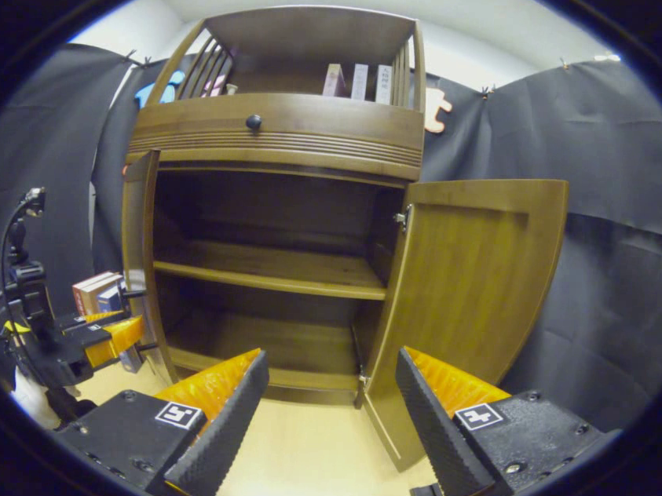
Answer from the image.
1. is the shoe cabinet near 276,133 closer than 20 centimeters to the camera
No.
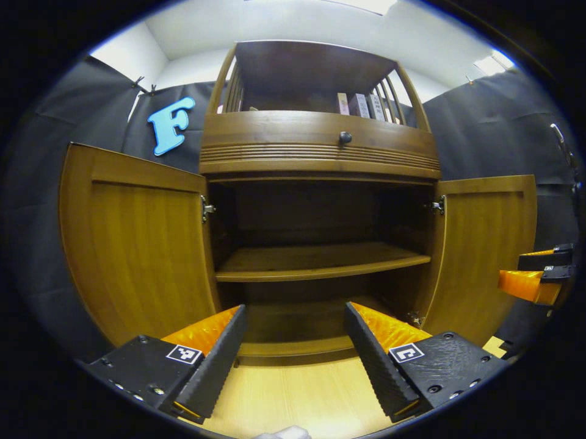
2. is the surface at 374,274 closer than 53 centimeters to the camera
No.
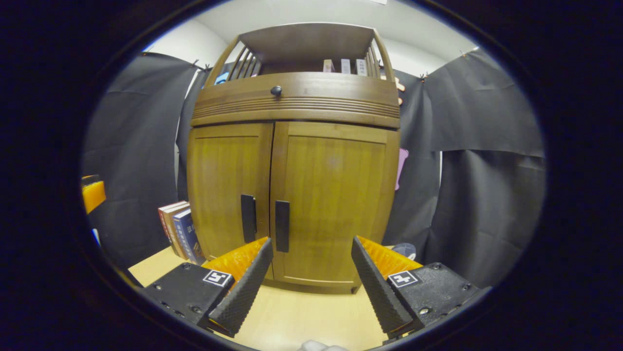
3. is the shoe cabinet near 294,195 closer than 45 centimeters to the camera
Yes.
